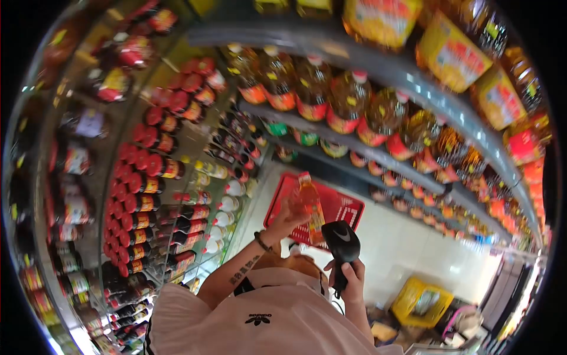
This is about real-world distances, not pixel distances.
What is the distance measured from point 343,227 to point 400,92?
34.3 centimetres

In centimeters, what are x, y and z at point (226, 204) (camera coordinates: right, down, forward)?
(-32.4, 11.6, 104.6)

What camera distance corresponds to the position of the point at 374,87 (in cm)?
34.5

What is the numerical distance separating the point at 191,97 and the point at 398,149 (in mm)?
667

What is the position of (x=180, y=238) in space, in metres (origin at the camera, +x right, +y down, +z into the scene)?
(-0.444, 0.238, 0.685)

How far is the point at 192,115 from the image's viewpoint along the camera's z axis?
0.499 meters

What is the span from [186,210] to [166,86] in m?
0.481

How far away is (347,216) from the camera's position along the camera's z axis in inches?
41.34

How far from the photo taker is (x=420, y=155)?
461 millimetres

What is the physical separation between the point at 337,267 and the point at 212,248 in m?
0.933

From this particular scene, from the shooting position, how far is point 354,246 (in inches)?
13.02

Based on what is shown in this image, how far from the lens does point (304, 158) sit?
1.340 meters

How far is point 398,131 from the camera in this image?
45.3 cm

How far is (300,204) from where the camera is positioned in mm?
482

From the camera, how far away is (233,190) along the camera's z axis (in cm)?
103.8

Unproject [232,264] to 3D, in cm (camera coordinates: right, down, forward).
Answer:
(-13.3, 21.9, 45.2)

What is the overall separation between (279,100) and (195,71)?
296 millimetres
